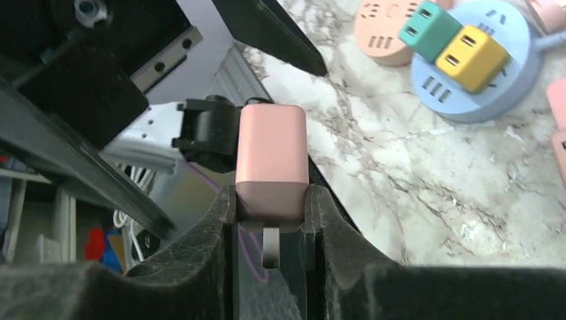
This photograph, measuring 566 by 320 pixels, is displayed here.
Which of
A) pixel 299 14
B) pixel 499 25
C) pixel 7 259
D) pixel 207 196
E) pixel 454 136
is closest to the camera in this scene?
pixel 499 25

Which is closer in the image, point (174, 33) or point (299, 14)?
point (174, 33)

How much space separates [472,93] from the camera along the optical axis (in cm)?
31.3

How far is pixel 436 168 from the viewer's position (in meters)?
0.362

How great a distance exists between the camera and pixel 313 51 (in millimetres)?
158

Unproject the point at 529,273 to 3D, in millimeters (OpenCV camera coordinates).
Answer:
(23, 10, 35)

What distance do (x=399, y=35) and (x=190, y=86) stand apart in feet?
1.741

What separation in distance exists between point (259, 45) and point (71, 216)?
102.40 inches

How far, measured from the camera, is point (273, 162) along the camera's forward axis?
5.46 inches

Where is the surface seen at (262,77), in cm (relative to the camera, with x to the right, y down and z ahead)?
(-3.4, -14.0, 64.4)

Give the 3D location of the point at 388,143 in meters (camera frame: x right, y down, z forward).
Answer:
(0.115, -0.018, 0.413)

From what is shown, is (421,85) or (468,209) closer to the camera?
(468,209)

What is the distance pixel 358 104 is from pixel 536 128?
0.200 m

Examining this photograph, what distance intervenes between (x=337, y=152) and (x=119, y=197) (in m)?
0.354

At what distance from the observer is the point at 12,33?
0.162 m

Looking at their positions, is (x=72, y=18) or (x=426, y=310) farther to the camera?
(x=72, y=18)

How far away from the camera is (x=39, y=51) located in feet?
0.561

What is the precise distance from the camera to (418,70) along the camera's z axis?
1.196 ft

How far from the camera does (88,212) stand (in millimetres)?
2613

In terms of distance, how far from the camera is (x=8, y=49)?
0.539ft

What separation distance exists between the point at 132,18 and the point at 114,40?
0.048ft

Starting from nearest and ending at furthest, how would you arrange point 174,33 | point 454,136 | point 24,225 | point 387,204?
point 174,33 < point 454,136 < point 387,204 < point 24,225

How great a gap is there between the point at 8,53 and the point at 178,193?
2.156 ft
